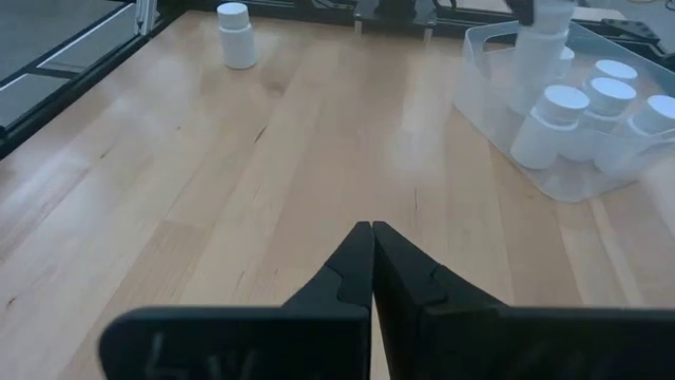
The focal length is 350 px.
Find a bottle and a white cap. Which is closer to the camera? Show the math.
Bottle: pixel (239, 54), depth ≈ 43.4 cm
White cap: pixel (610, 94), depth ≈ 29.7 cm
Depths: 29.7 < 43.4
Closer to the camera: white cap
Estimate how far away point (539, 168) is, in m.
0.323
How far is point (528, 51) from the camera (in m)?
0.319
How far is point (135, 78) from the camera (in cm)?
42.7
